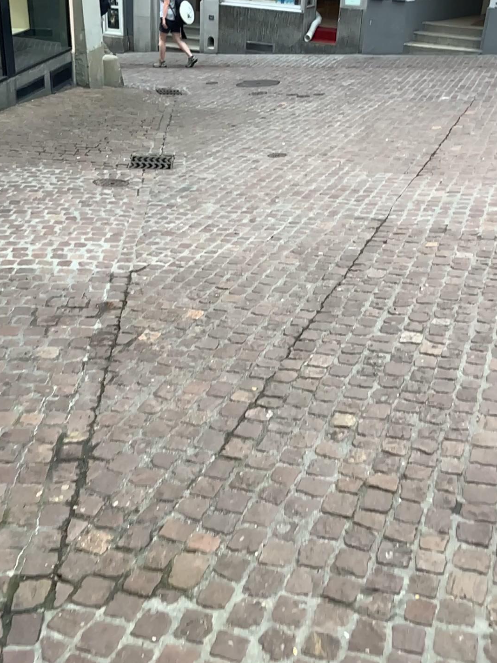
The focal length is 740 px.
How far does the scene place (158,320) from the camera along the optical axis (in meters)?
3.61

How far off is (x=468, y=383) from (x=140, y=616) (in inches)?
62.0

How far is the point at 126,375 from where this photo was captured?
10.2 ft

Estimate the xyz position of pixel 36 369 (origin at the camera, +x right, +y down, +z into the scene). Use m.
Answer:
(-0.90, 0.16, 3.17)

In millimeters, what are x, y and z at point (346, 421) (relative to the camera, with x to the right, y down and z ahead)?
(356, 326, 2717)

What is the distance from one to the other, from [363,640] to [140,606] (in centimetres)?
58

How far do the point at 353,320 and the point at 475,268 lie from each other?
0.94 metres

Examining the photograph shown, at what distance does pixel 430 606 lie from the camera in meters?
1.93

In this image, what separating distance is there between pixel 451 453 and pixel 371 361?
694 mm

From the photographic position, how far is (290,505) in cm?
232

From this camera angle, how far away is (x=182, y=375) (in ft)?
10.2

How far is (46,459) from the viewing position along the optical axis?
2.59 metres

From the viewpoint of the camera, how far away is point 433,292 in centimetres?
374

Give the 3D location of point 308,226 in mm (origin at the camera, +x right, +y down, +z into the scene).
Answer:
(385, -679, 4749)

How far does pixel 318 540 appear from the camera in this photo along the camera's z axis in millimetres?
2174

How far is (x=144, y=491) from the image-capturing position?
2.43 meters

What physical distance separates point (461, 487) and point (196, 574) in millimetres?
866

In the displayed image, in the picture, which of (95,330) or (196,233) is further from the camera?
(196,233)

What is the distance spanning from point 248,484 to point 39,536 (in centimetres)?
66
